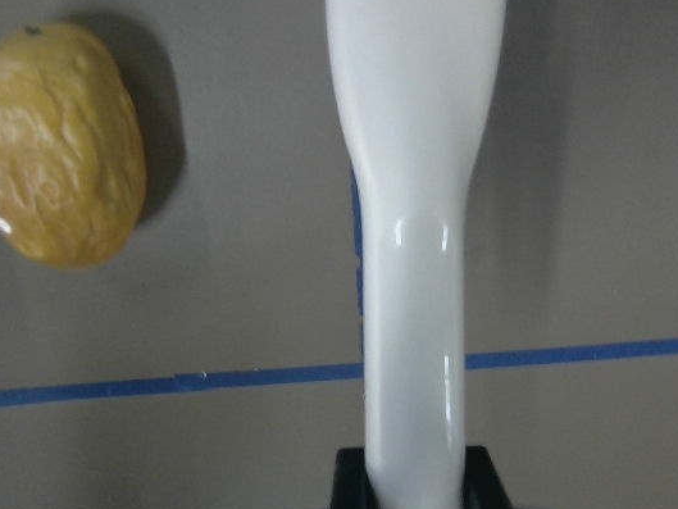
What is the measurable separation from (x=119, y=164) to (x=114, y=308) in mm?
93

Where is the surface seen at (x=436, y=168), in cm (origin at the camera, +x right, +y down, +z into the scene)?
(2.0, -1.8, 12.3)

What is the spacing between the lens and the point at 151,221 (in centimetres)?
27.7

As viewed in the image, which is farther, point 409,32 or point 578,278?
point 578,278

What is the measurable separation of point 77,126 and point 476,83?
5.99 inches

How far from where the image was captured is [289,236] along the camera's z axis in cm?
28.0

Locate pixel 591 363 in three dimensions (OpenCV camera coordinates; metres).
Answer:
(0.136, 0.059, 0.311)

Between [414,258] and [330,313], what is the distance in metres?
0.18

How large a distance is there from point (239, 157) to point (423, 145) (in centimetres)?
15.6

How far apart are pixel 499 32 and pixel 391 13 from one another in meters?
0.03

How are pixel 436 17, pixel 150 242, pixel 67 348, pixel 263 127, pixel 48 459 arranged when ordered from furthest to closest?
pixel 48 459 > pixel 67 348 > pixel 150 242 > pixel 263 127 > pixel 436 17

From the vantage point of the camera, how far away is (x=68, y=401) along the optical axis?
0.32 m

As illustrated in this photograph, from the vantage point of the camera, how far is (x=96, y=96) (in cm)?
21.7

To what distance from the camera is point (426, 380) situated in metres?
0.13

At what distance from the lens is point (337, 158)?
264mm

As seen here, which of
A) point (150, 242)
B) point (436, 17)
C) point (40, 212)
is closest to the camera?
point (436, 17)

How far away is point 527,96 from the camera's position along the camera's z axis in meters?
0.25

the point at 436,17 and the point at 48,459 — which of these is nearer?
the point at 436,17

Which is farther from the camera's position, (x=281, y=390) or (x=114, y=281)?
(x=281, y=390)

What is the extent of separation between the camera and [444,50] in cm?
12.0

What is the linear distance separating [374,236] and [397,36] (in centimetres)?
4.1

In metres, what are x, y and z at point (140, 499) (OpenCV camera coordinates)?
(-0.116, 0.143, 0.351)

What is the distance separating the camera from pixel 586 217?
27.6 centimetres
